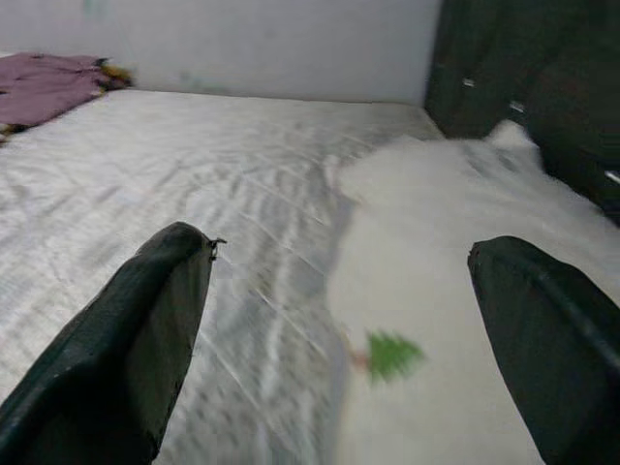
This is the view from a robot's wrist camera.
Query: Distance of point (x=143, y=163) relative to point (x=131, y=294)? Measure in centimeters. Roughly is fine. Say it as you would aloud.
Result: Eighty-nine centimetres
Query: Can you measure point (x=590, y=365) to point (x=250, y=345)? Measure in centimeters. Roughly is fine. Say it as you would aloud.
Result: Forty-two centimetres
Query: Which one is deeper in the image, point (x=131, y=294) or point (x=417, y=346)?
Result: Point (x=417, y=346)
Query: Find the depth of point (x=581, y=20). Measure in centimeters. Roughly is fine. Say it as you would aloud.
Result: Fifty-four centimetres
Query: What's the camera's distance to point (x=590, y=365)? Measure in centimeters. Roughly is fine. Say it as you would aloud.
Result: Six centimetres
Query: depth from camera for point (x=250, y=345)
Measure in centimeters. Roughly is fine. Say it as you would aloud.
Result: Forty-five centimetres
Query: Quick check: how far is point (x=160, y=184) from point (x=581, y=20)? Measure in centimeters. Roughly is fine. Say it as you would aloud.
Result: Seventy-four centimetres
